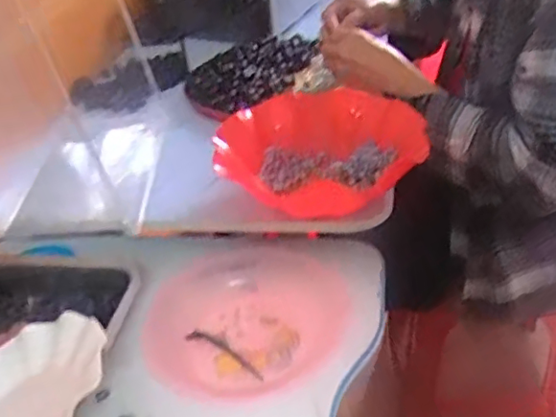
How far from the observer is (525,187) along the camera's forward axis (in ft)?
2.19

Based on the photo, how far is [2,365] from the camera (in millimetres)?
552

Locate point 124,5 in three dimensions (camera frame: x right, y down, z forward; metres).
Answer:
(-0.278, -0.370, 1.092)

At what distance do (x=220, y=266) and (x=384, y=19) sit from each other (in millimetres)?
525

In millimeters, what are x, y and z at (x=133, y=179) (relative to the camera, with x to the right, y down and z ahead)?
(-205, -41, 853)

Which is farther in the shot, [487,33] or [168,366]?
[487,33]

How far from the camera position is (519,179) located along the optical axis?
65.2 centimetres

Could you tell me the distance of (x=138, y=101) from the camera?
3.051 ft

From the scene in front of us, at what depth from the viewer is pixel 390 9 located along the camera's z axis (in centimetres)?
93.4

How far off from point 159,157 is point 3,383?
0.41 meters

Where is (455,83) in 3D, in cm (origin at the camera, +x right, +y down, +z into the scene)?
(25.8, -18.1, 82.3)

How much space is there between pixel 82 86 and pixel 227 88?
0.706 feet

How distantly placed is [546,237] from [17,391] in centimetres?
65.2

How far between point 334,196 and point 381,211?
5.9 centimetres

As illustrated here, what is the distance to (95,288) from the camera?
2.076ft

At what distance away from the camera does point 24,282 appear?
0.65 metres

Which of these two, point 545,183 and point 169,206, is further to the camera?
point 169,206

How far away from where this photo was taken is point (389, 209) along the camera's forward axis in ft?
2.01

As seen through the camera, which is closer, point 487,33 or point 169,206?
point 487,33

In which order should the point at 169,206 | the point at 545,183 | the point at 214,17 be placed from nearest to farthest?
1. the point at 545,183
2. the point at 169,206
3. the point at 214,17

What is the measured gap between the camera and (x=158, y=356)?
562mm

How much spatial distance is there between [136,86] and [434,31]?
51.8 centimetres

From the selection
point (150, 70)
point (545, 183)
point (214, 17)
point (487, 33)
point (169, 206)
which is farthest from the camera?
point (214, 17)
